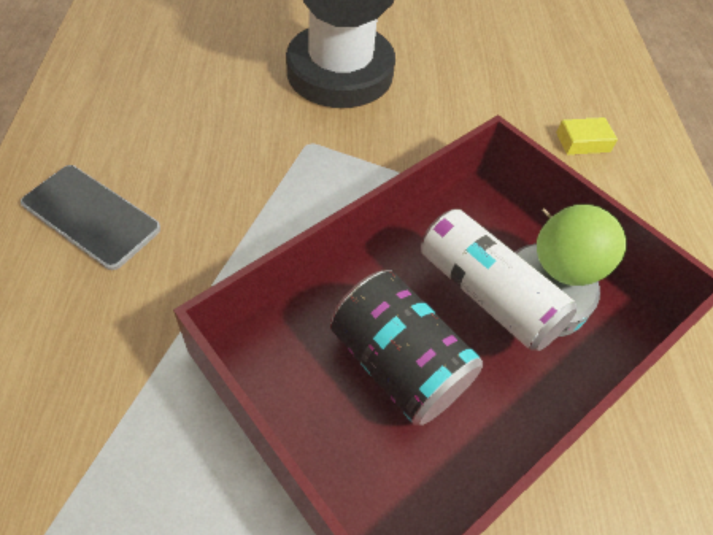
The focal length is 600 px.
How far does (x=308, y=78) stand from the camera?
69.7cm

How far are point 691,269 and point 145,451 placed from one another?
1.581ft

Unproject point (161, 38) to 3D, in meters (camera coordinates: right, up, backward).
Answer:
(-0.263, 0.308, -0.776)

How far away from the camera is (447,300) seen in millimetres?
577

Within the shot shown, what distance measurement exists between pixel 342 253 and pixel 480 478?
0.231 metres

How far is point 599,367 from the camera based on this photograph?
55.1 cm

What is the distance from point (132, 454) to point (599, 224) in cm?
42.0

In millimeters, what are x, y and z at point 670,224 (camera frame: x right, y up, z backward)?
(329, 46, -654)

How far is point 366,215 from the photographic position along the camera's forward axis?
1.849ft

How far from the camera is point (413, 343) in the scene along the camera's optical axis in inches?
18.42

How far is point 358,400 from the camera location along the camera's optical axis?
516mm

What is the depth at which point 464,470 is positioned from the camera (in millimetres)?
492

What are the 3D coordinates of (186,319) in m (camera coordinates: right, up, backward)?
(-0.133, -0.041, -0.465)

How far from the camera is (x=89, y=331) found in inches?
21.06

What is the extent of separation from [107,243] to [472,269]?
35.0 cm

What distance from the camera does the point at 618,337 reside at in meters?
0.570
